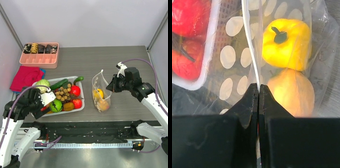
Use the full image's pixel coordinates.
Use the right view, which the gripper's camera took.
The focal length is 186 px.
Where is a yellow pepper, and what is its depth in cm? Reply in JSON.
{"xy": [286, 44], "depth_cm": 17.7}
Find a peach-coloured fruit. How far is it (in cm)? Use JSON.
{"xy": [293, 92], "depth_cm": 18.1}
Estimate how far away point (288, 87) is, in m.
0.179
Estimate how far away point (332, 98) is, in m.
0.311
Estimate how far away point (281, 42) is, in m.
0.178
